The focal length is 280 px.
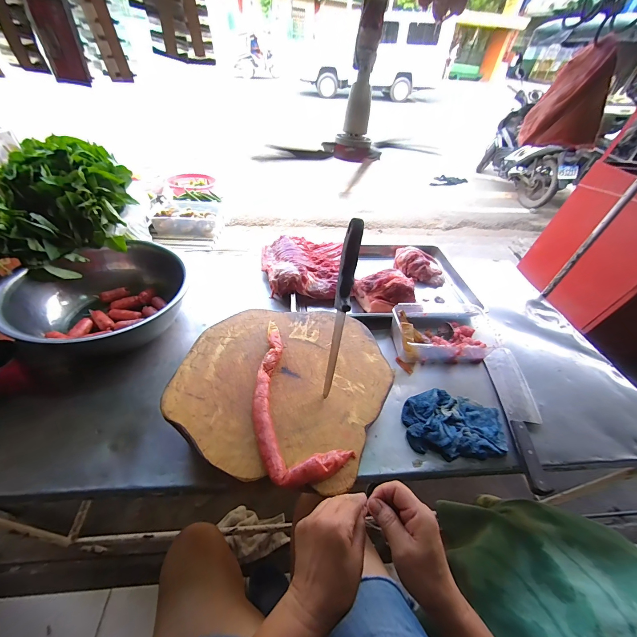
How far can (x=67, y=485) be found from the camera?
46.6 centimetres

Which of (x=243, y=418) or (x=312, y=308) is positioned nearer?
(x=243, y=418)

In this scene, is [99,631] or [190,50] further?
[99,631]

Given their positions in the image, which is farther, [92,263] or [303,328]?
[92,263]

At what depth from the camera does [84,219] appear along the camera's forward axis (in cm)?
69.8

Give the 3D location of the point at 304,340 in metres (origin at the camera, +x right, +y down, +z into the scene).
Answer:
(-0.031, 0.049, 0.623)

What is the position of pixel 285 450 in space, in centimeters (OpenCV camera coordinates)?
(-5.3, 21.3, 44.7)

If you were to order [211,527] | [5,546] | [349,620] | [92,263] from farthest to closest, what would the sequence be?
[5,546] > [92,263] > [211,527] > [349,620]

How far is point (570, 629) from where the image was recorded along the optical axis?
0.451m

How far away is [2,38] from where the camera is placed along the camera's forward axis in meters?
0.455

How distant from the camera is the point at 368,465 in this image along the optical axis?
21.01 inches

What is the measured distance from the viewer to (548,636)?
44.9 centimetres

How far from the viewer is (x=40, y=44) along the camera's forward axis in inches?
18.35

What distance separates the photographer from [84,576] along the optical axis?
2.861 ft

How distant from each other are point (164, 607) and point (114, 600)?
2.098ft

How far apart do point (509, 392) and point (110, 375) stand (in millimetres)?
928

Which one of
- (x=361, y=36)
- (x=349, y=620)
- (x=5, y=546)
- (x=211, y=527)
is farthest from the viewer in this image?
(x=5, y=546)

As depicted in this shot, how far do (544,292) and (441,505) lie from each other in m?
0.796

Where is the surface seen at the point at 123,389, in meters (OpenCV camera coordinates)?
(-0.425, 0.156, 0.606)

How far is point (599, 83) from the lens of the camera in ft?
1.727

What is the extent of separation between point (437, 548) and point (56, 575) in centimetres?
122.3

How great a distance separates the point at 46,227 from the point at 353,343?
29.23 inches

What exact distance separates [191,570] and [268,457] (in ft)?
0.819
